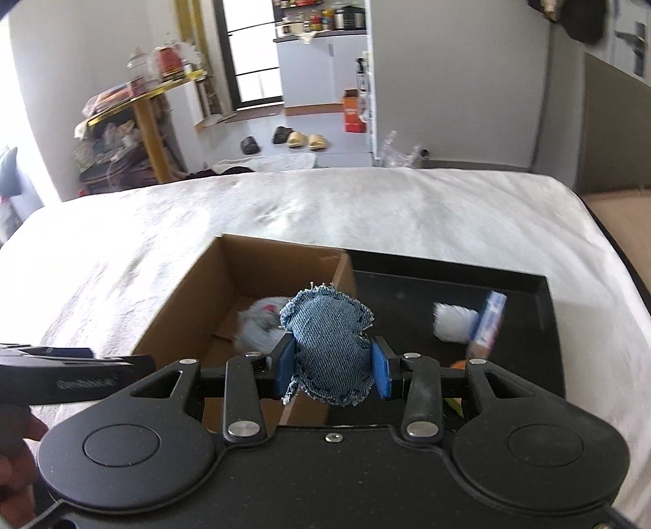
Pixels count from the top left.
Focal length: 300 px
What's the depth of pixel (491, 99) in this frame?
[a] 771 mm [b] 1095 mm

b

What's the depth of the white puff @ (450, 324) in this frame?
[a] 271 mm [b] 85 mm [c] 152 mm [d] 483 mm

a

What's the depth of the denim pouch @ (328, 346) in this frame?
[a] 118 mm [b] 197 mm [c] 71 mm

a

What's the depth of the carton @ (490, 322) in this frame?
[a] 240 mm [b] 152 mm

a

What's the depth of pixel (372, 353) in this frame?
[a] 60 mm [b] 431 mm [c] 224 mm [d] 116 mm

d

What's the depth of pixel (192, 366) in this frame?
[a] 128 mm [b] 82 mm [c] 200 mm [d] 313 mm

b

